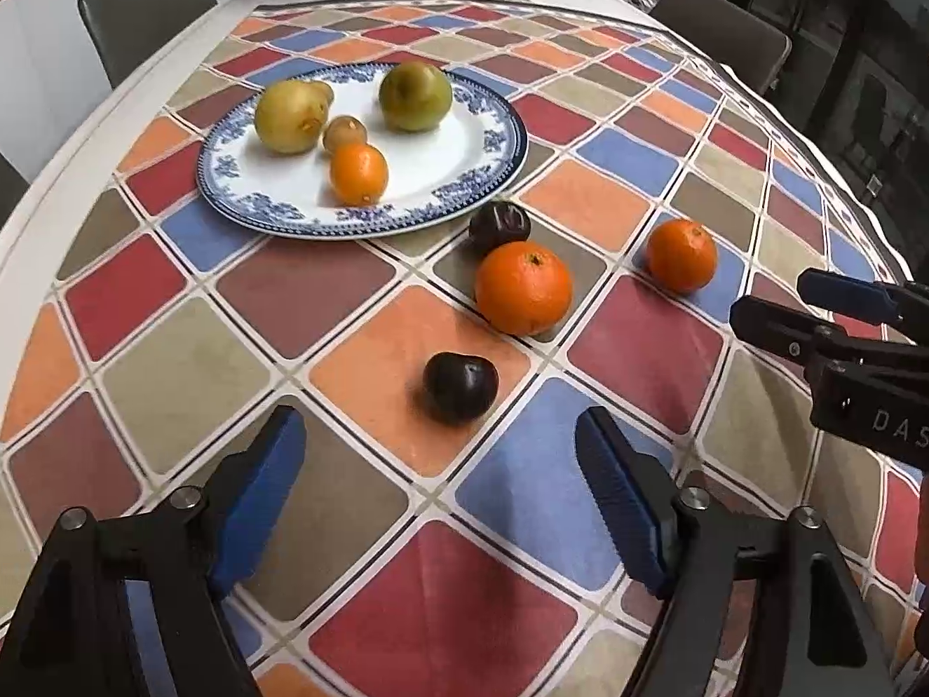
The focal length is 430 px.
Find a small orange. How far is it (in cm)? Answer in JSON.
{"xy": [521, 289], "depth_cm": 16.5}
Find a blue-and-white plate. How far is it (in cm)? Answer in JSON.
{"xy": [439, 172], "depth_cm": 24.9}
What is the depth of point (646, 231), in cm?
23.5
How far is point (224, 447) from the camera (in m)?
0.146
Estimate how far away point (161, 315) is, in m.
0.180
